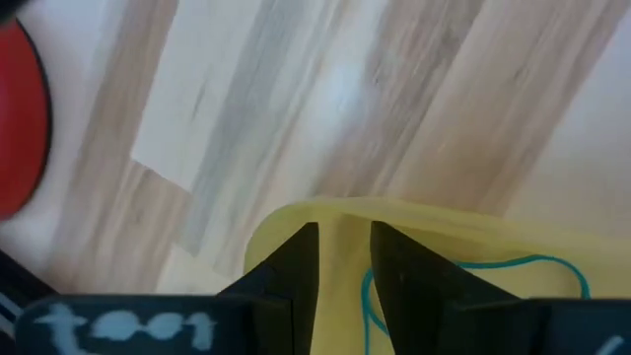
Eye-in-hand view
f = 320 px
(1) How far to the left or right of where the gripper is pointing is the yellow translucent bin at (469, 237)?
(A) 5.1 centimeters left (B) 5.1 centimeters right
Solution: B
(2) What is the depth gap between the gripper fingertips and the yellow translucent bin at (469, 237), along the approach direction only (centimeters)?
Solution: 1.5 centimeters.
